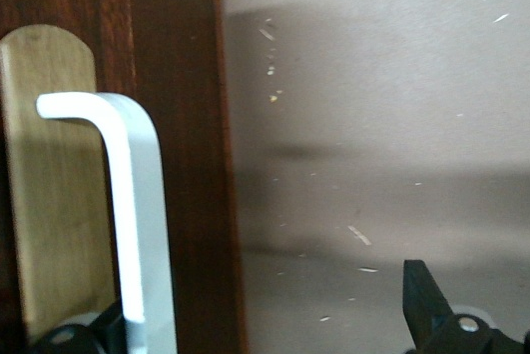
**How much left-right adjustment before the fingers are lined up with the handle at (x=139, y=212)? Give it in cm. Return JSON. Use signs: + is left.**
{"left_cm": 4}

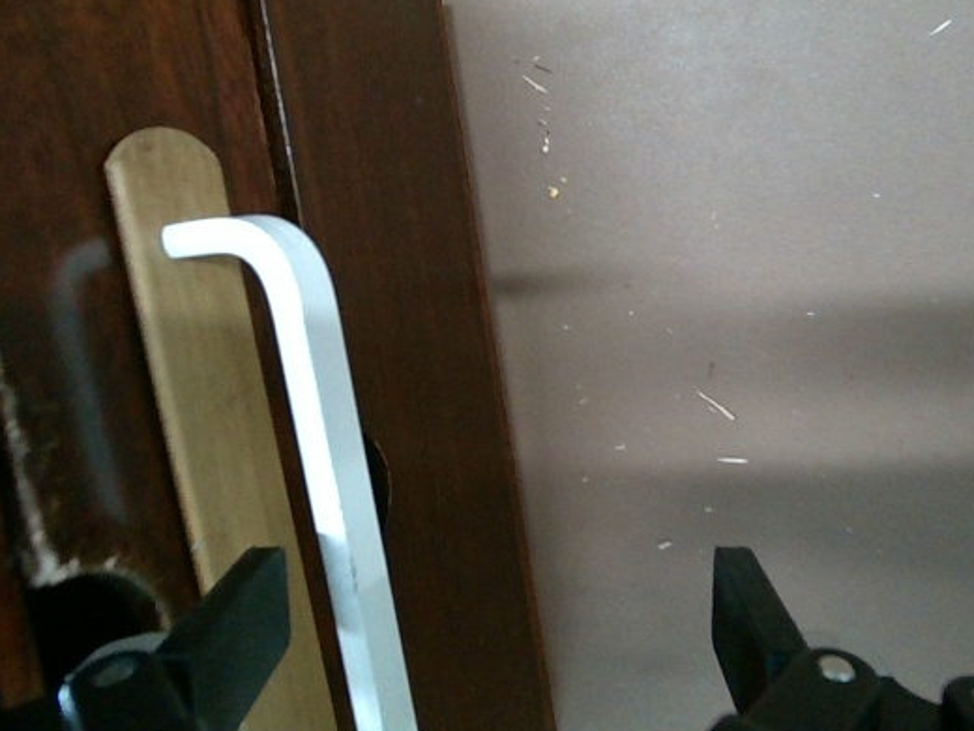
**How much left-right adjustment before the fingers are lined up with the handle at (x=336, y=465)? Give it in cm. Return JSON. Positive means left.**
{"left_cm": 3}

